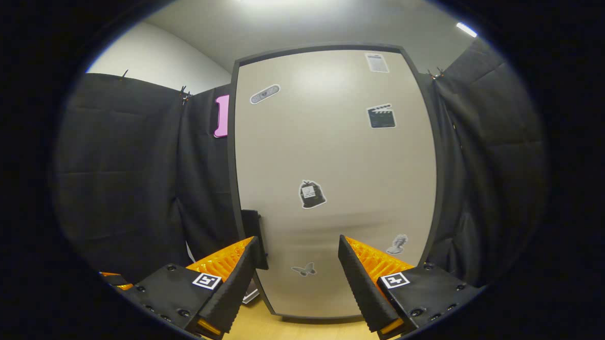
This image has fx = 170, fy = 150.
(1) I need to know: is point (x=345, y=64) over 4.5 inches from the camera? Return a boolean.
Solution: True
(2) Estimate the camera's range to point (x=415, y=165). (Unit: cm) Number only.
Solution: 21.2
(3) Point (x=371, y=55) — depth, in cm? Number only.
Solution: 20.8
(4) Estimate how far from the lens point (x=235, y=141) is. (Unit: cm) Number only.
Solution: 26.5
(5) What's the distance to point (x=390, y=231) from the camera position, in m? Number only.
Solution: 0.228
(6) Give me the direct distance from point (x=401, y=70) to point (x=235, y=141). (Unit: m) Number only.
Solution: 0.333
